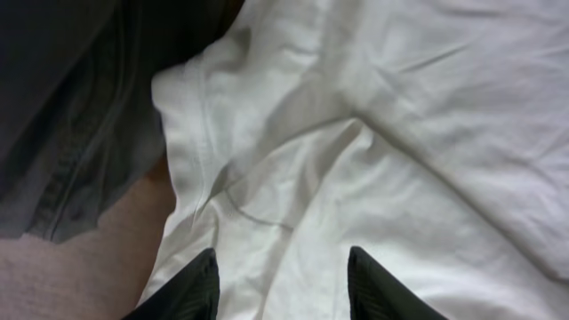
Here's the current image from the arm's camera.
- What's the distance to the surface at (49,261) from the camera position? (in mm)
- 168 millimetres
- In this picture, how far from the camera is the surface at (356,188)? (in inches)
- 6 inches
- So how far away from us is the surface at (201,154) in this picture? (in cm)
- 14 centimetres
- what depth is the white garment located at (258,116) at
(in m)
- 0.14 metres
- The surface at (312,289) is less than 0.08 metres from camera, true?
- No
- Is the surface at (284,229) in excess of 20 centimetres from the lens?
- No
